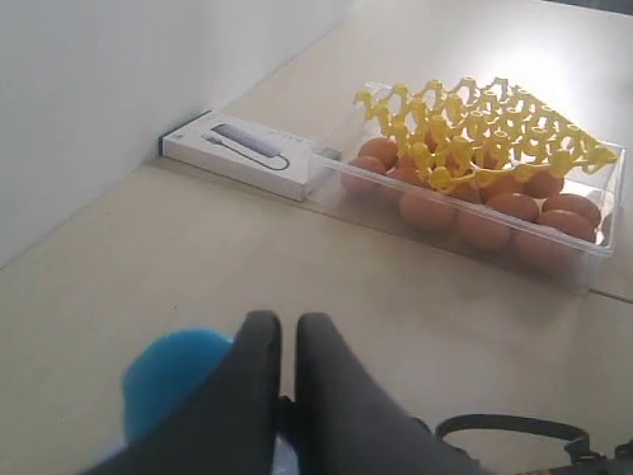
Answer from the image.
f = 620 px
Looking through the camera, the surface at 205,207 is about 61.1 centimetres away.
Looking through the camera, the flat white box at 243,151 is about 66.8 centimetres away.
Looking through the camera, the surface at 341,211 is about 62.6 centimetres away.
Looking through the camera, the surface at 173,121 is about 66.5 centimetres away.
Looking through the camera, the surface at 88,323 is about 47.3 centimetres away.
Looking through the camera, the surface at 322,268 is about 55.4 centimetres away.
